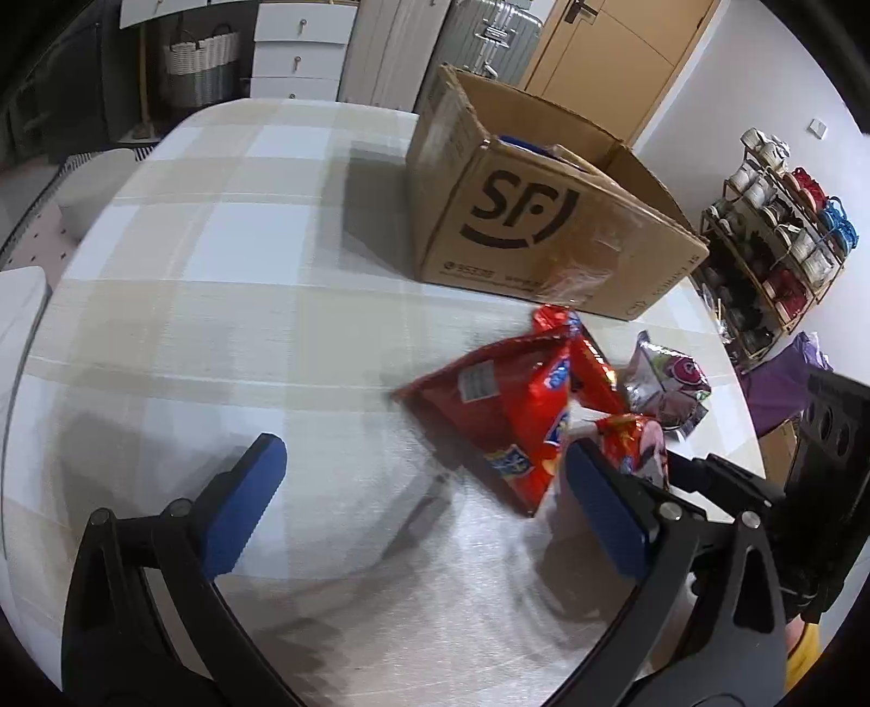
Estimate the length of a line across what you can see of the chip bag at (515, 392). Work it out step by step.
True size ≈ 6.0 cm
Endpoints: (472, 443), (570, 330)
Size in pixels = √((570 - 472)² + (443 - 330)²) = 150 px
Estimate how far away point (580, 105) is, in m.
1.671
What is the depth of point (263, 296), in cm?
15.5
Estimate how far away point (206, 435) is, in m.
0.111
